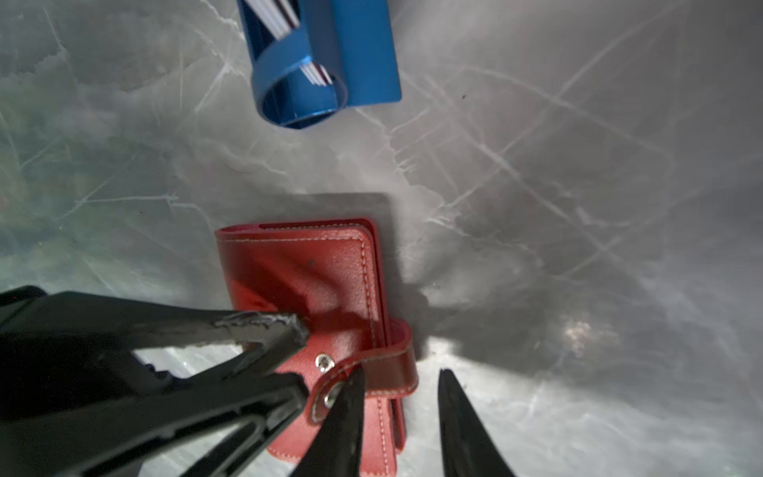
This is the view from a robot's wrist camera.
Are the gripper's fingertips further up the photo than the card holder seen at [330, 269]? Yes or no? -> no
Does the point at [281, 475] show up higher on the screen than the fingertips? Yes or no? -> no
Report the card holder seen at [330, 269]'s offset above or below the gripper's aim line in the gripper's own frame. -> 31 millimetres up
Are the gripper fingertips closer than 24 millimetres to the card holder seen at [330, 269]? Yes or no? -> no
